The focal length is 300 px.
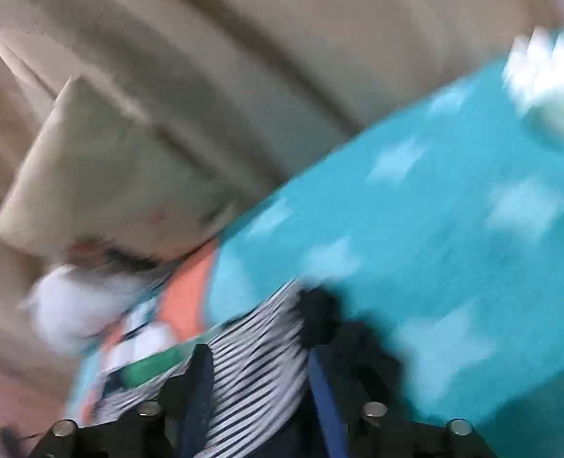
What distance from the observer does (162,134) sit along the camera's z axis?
0.310 m

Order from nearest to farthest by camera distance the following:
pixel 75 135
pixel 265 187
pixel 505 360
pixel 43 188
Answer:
1. pixel 505 360
2. pixel 75 135
3. pixel 43 188
4. pixel 265 187

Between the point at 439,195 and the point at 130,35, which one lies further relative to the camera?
the point at 130,35

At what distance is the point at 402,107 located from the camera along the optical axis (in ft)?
0.983

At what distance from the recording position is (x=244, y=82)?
28.0cm

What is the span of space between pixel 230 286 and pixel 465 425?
0.877 ft

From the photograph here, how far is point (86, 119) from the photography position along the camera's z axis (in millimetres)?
232

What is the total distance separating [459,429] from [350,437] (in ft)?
0.113

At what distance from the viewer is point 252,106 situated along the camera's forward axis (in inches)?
11.99

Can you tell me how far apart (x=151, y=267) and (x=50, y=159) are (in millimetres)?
238

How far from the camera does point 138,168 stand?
11.77 inches

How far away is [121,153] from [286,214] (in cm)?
19.0

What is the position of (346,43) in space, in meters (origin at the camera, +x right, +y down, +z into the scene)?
(0.069, -0.195, 0.258)

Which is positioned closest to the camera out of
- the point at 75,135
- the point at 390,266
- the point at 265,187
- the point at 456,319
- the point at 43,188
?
the point at 456,319

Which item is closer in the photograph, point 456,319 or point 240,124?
point 456,319

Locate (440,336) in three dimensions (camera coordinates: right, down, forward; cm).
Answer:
(8.6, 5.3, 13.3)

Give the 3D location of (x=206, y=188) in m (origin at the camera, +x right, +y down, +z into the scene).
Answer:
(-0.096, -0.053, 0.369)

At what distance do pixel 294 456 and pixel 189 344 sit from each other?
0.186 meters

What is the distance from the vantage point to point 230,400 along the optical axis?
0.182m

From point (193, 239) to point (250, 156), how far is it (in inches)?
5.52

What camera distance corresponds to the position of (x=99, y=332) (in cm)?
55.4

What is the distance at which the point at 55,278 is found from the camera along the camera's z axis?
47.5 centimetres

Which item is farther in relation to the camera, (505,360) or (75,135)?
(75,135)
